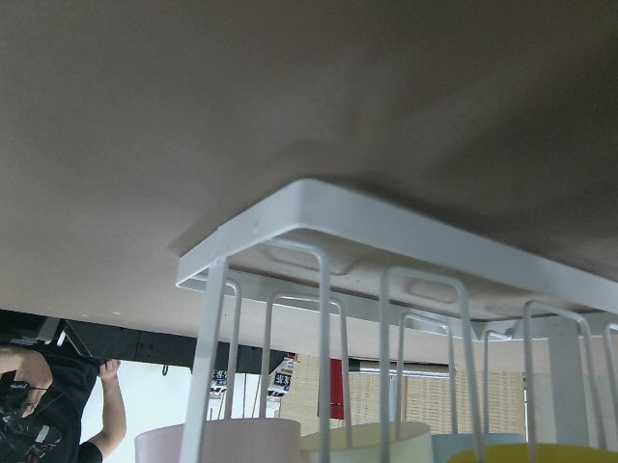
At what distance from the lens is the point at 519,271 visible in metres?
0.165

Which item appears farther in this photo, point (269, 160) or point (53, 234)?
point (53, 234)

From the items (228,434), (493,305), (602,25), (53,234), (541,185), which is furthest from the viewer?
(493,305)

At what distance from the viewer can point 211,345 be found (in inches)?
6.24

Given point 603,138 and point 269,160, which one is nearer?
point 603,138

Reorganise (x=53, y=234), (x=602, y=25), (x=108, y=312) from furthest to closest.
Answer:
(x=108, y=312) → (x=53, y=234) → (x=602, y=25)

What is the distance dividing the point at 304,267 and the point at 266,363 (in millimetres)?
52

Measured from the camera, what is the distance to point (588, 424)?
24.0 centimetres

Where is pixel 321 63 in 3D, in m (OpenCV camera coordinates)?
(0.002, -0.031, 0.082)

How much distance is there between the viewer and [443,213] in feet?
0.471

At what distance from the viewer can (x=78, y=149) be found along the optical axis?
4.91 inches

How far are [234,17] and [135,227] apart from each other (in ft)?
0.443

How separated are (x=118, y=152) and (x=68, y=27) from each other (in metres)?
0.049

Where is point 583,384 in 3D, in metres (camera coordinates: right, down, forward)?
(0.151, 0.083, 0.246)

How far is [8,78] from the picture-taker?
0.095m

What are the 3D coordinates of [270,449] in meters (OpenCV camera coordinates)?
(-0.016, 0.090, 0.188)

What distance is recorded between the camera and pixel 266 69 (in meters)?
0.085

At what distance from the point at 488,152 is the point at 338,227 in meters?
0.043

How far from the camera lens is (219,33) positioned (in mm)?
77

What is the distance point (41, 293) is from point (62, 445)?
129.3cm

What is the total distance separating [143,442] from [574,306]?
0.754ft

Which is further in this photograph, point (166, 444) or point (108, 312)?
point (108, 312)

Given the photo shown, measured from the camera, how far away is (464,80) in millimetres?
82
